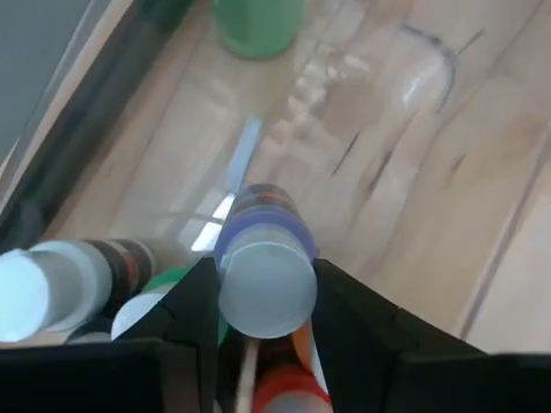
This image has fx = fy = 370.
[INFO] the white cap located at <268, 296> width across (centimetres): 2
